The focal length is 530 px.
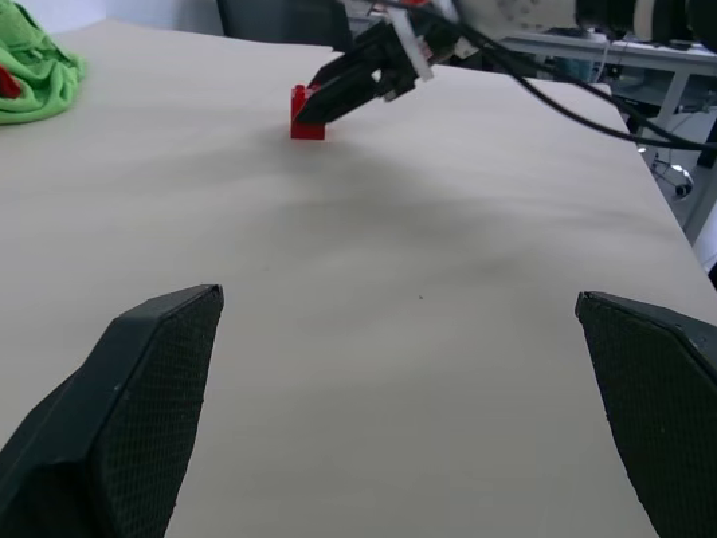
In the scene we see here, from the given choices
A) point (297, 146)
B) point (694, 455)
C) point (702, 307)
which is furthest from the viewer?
point (297, 146)

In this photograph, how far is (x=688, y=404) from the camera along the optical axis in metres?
0.068

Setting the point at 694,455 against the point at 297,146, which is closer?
the point at 694,455

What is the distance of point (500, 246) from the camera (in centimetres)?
34.2

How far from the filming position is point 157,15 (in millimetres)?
934

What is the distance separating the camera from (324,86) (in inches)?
17.19

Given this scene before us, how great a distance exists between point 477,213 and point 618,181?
16.3 centimetres

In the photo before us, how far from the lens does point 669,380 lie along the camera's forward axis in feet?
0.237

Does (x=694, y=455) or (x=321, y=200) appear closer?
(x=694, y=455)

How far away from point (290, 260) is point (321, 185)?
10.8cm

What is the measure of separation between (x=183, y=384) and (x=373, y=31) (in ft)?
1.289

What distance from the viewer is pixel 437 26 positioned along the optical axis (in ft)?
1.279

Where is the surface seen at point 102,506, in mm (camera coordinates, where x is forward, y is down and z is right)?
(59, 27, -29)

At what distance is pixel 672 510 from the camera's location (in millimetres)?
71

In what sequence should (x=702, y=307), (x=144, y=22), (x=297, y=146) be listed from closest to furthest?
(x=702, y=307)
(x=297, y=146)
(x=144, y=22)

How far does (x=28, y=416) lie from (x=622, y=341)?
0.280ft

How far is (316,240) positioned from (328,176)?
0.327ft

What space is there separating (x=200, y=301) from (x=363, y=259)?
0.755 feet

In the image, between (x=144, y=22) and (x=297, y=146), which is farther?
(x=144, y=22)

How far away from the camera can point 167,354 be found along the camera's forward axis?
7.5cm

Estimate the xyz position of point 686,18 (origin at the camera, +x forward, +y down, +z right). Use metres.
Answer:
(0.307, -0.149, 0.194)

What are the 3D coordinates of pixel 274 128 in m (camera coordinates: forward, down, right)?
(0.509, -0.135, -0.080)

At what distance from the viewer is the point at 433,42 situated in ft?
1.301
